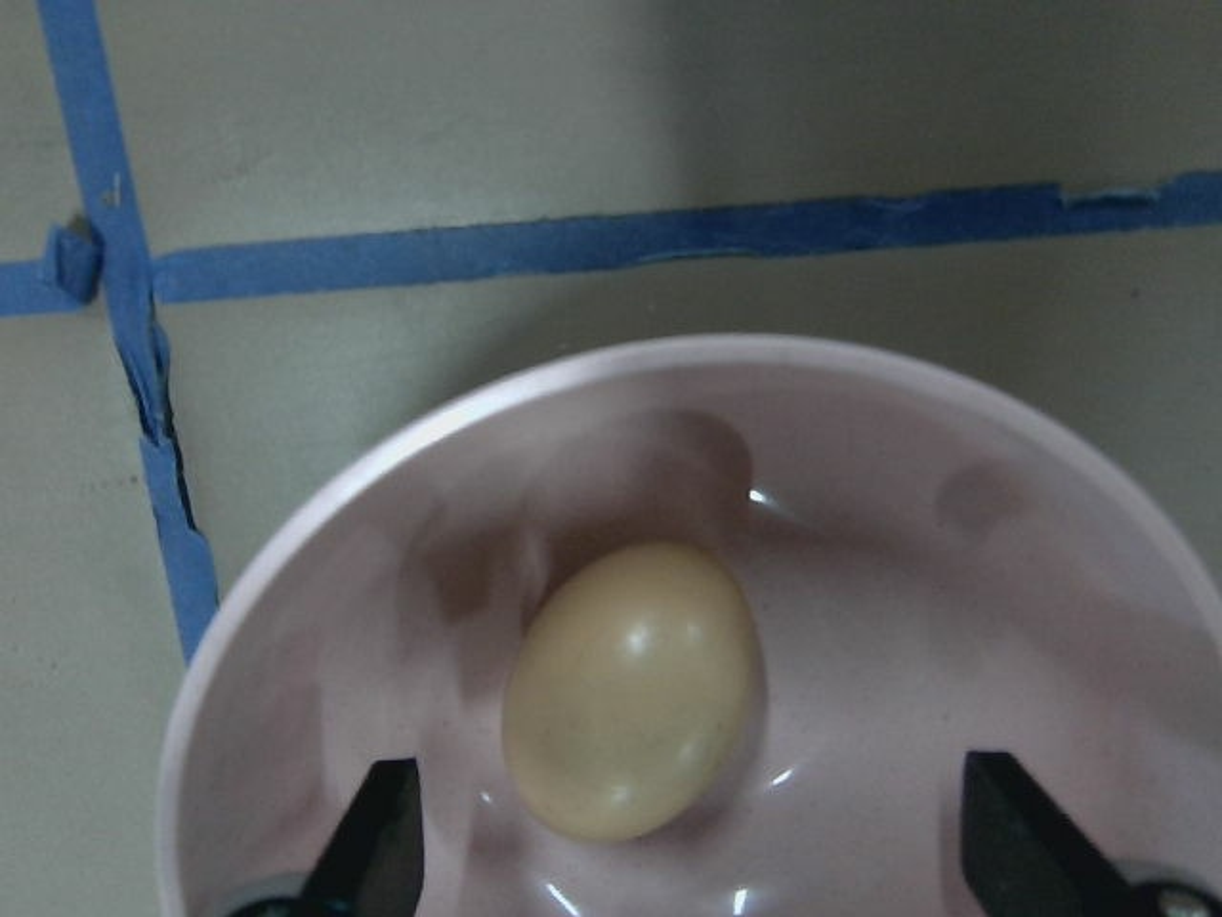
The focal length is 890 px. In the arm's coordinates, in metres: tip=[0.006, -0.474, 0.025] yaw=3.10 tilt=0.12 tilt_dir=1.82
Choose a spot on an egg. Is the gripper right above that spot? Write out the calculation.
Egg: pixel (636, 686)
Where the gripper would land: (684, 779)
Error right in the picture ≈ -0.009 m
Error up in the picture ≈ 0.023 m
Picture right, in the arm's axes = (cos(yaw), sin(yaw)) = (cos(3.10), sin(3.10)) = (-0.999, 0.042)
Picture up, in the arm's axes = (-sin(yaw), cos(yaw)) = (-0.042, -0.999)
Move = error right × picture right + error up × picture up = -0.009 × (-0.999, 0.042) + 0.023 × (-0.042, -0.999) = (0.008, -0.023) m
New position = tip + move = (0.006, -0.474) + (0.008, -0.023) = (0.014, -0.497) m
Distance to move = √(0.008² + (-0.023)²) = 0.024 m
Lined up (within 0.02 m)? 0.024 ≥ 0.02, so no
